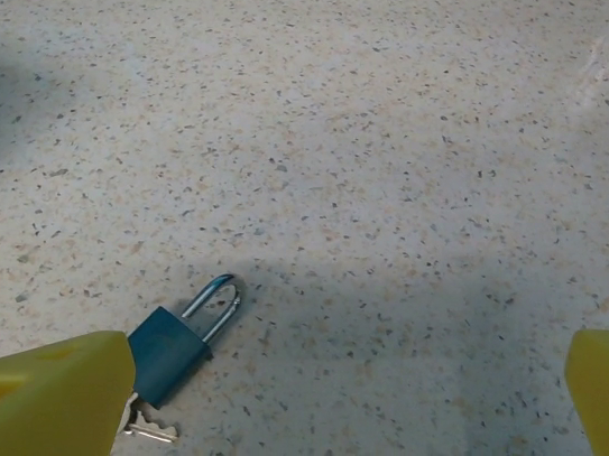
Where in the image can you see a padlock? Don't guess: give 'None' if it isn't shown.
[169, 340]
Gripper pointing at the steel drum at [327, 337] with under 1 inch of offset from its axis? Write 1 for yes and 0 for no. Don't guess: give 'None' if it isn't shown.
None
